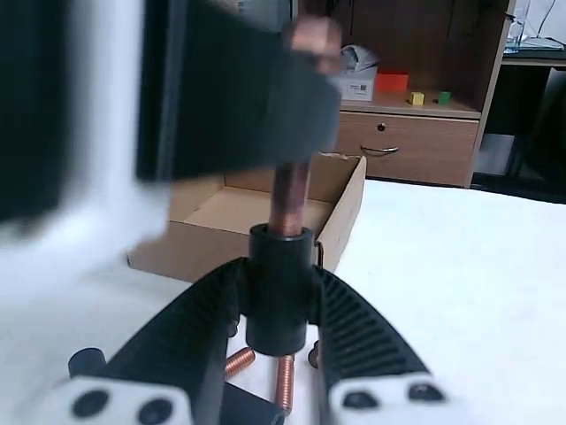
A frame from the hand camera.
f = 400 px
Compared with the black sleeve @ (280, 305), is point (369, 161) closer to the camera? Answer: no
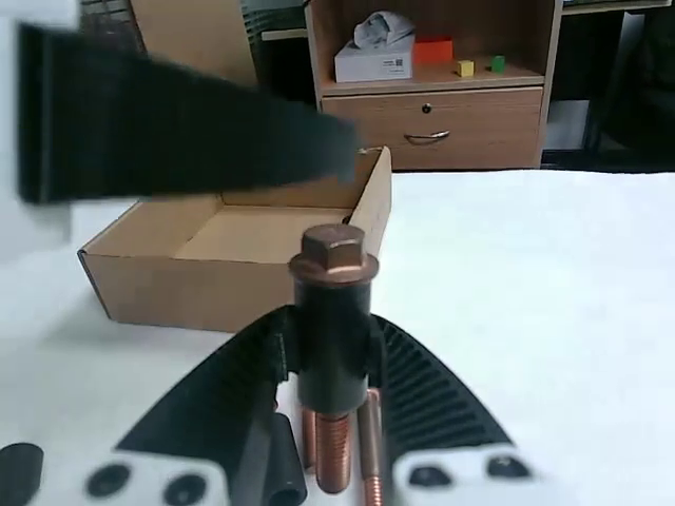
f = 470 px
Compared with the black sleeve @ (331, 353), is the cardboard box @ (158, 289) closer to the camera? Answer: no
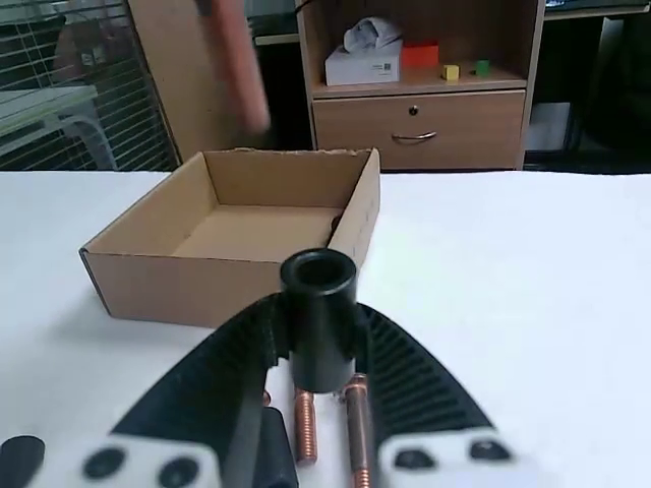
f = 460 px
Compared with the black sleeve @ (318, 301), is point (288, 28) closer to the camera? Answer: no
